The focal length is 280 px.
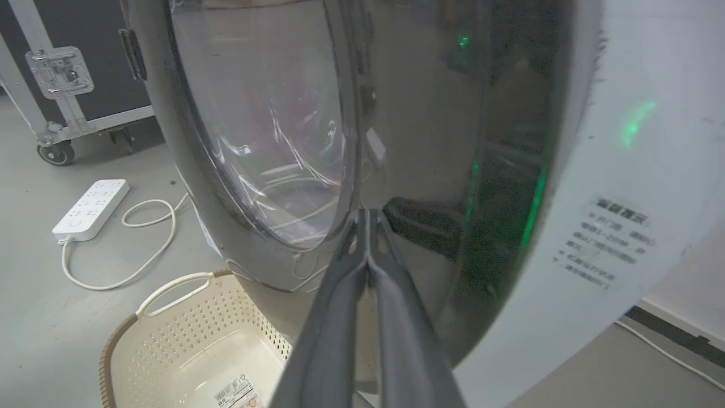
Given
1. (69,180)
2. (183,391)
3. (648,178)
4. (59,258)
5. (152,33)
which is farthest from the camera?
(69,180)

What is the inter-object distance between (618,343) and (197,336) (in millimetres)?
871

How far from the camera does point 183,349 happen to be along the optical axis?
473mm

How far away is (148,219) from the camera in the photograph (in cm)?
76.5

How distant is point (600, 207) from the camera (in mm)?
125

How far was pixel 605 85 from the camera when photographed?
10.7cm

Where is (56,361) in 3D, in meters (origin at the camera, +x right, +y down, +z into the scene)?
(-0.548, 0.289, 0.463)

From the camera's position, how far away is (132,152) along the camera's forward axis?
102.7 cm

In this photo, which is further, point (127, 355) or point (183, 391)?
point (183, 391)

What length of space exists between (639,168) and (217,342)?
0.628m

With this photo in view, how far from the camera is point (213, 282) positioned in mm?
469

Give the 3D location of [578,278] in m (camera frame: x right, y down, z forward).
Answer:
(0.116, 0.041, 0.145)

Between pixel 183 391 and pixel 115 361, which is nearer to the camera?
pixel 115 361

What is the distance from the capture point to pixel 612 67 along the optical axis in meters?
0.103

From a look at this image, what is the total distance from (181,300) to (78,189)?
2.430ft

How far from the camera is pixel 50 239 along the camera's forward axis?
0.677 metres

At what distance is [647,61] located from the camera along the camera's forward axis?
9.6 centimetres

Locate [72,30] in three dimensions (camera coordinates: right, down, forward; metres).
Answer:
(-0.794, -0.470, 0.711)

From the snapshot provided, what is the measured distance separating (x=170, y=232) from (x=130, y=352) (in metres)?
0.405

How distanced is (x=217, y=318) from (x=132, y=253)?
351 millimetres

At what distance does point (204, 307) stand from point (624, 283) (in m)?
0.550

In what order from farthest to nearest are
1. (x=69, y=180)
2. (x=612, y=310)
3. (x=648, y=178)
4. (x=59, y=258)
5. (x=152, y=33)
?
(x=69, y=180) → (x=59, y=258) → (x=152, y=33) → (x=612, y=310) → (x=648, y=178)
